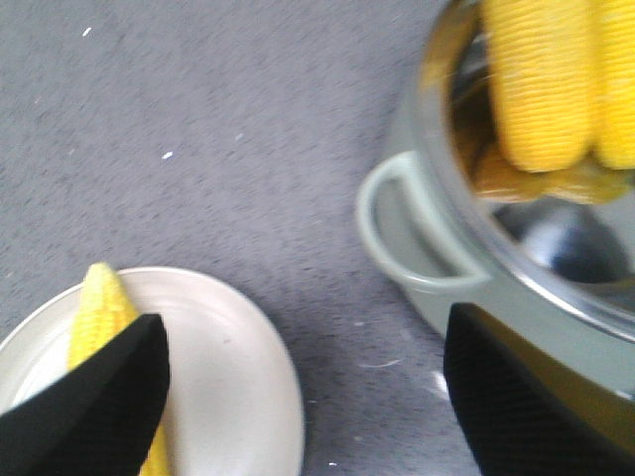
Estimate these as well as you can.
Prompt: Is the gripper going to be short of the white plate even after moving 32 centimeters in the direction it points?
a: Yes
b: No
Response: b

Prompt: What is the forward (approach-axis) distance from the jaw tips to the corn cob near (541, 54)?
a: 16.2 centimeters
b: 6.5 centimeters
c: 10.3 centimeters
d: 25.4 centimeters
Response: a

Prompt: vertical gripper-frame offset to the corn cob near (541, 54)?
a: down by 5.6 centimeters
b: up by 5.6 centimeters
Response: b

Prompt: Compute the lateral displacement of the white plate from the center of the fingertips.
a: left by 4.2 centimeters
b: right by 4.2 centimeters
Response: a

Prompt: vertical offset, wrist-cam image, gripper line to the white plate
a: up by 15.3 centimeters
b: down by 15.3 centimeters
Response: b

